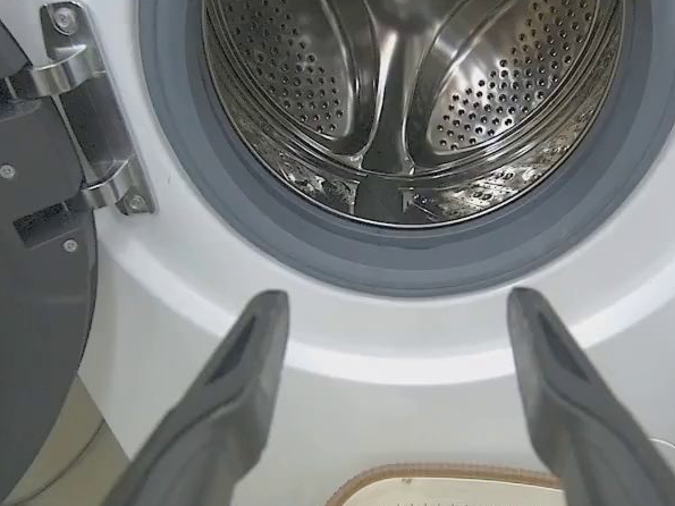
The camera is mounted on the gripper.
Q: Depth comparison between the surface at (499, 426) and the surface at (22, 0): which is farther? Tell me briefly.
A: Probably the surface at (499, 426).
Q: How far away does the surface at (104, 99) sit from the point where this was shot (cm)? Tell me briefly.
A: Looks like 37.5 cm.
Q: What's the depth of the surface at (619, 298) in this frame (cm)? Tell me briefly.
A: Estimated at 41.9 cm.
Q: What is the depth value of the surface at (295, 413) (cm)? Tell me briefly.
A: 50.8 cm.
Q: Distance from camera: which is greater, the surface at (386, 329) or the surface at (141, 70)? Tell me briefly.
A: Looks like the surface at (386, 329).
